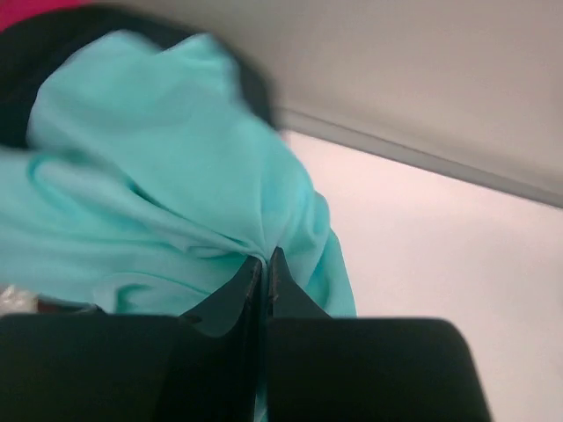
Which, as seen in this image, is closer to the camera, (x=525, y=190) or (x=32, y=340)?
(x=32, y=340)

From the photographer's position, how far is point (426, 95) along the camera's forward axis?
0.447m

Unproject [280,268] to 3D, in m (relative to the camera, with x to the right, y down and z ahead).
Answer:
(0.000, 0.018, 0.117)

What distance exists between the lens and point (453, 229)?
0.577 metres

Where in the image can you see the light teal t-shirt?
[158, 176]

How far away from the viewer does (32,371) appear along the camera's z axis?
0.031 meters

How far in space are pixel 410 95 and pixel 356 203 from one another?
0.167 metres

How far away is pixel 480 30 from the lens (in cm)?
33.5

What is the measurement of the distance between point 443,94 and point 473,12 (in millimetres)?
132

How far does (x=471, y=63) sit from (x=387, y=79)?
91 mm

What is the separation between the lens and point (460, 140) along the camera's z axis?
0.550 metres

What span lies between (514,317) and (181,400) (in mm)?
693

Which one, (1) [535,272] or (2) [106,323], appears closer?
(2) [106,323]

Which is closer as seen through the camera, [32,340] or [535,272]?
[32,340]

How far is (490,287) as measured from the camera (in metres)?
0.575

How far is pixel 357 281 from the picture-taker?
49.5 cm

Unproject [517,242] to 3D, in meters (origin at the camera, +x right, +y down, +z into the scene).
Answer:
(0.429, 0.051, 0.622)

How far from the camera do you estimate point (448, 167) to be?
1.985ft
